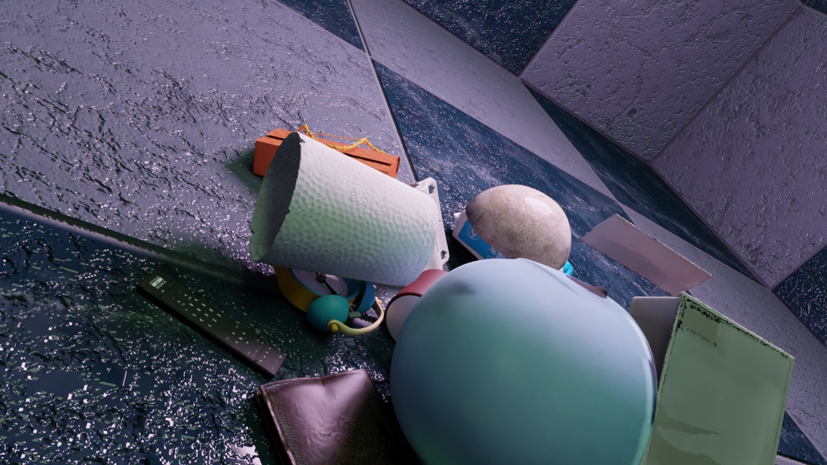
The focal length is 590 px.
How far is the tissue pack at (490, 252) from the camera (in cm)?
97.8
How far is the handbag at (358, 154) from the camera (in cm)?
79.0
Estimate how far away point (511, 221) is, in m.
0.887
